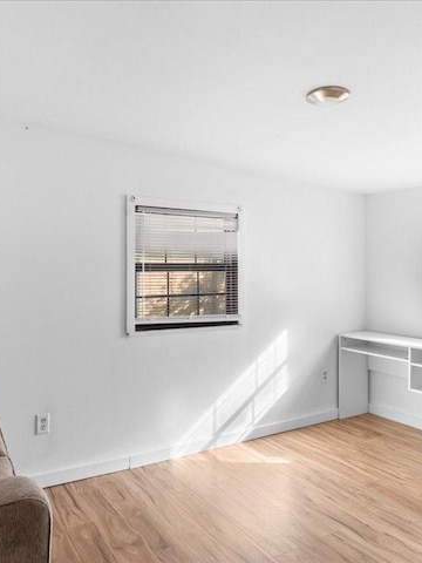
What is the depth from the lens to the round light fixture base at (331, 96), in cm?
212.9
